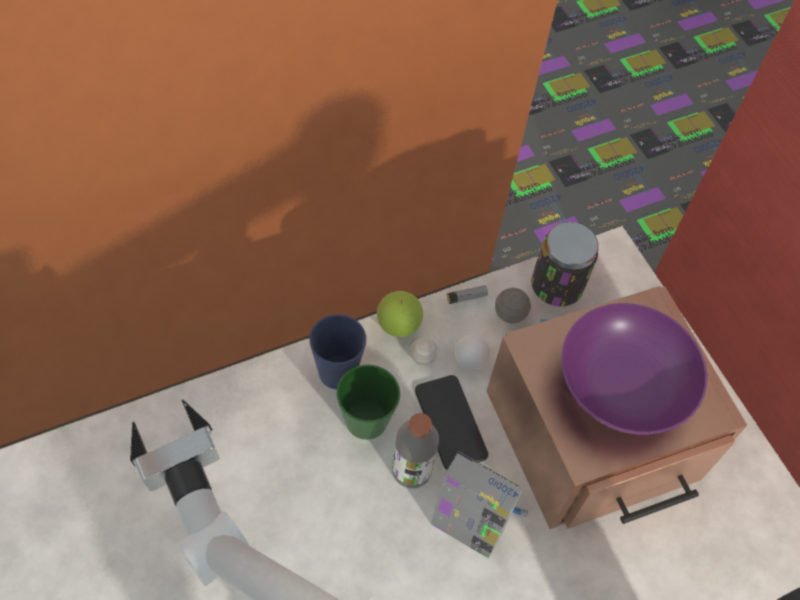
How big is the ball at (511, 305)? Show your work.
Physical span: about 5.4 cm
Endpoints: (495, 305), (530, 305)
Apparent span = 530 - 495 = 35 px
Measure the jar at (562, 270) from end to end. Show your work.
Physical span: about 13.7 cm
Endpoints: (552, 304), (578, 224)
Apparent span = sqrt((578 - 552)^2 + (304 - 224)^2) = 84 px
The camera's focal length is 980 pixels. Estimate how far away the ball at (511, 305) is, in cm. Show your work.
Distance = focal length * physical span / apparent span = 980 * 5.4 / 35 = 151.2 cm
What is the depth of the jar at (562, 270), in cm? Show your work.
Distance = focal length * physical span / apparent span = 980 * 13.7 / 84 = 159.8 cm
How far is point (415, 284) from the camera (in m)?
2.274
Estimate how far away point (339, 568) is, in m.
1.352
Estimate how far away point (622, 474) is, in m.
1.280
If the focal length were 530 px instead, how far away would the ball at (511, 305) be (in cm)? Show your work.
Distance = focal length * physical span / apparent span = 530 * 5.4 / 35 = 81.8 cm
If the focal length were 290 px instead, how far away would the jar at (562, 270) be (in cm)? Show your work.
Distance = focal length * physical span / apparent span = 290 * 13.7 / 84 = 47.3 cm
